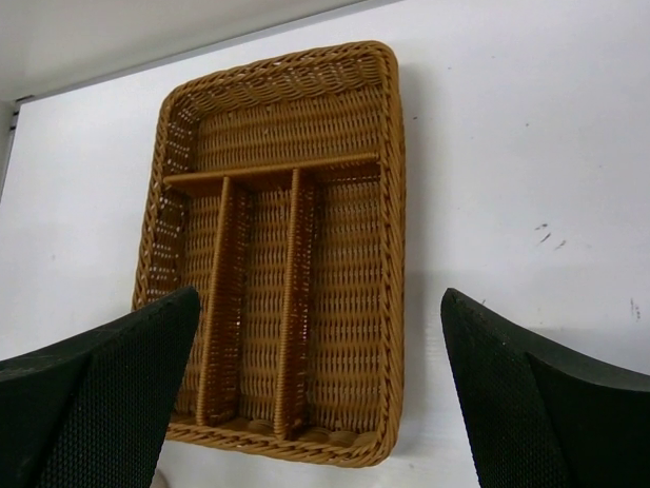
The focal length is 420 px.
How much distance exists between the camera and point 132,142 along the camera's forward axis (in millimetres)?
604

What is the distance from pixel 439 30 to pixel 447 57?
39 mm

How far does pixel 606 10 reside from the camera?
393 millimetres

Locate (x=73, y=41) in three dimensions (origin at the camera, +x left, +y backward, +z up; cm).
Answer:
(37.1, -61.0, 29.8)

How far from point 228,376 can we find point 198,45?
477mm

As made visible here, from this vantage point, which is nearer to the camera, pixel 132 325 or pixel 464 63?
pixel 132 325

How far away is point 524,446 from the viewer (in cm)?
8.2

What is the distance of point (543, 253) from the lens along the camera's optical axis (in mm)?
366

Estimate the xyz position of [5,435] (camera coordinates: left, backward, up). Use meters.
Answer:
(0.049, -0.064, -0.029)

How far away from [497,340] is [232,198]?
1.280 feet

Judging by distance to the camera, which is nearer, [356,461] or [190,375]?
[356,461]

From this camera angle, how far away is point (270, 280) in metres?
0.456

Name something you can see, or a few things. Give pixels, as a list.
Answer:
- tray (283, 246)

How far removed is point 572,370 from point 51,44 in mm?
775

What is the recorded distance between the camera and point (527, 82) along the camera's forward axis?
406 mm

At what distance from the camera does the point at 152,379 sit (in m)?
0.112

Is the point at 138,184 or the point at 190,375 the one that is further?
the point at 138,184

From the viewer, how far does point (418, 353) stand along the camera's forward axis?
15.29 inches
